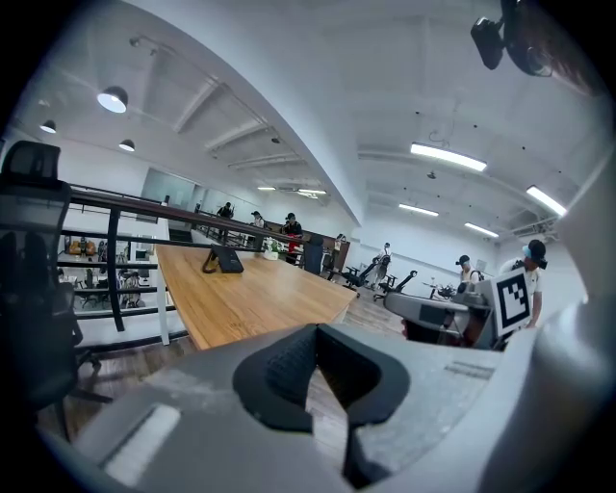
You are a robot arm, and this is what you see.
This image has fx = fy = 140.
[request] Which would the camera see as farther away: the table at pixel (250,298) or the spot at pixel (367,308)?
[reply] The spot at pixel (367,308)
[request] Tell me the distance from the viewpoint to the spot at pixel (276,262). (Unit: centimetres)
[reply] ~129.7 cm
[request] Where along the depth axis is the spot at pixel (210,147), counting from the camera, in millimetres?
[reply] ~4552 mm
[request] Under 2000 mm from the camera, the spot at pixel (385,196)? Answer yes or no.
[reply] No
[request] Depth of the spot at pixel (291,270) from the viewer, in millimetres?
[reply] ~1195 mm
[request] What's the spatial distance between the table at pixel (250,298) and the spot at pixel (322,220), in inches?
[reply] ~234.4 in
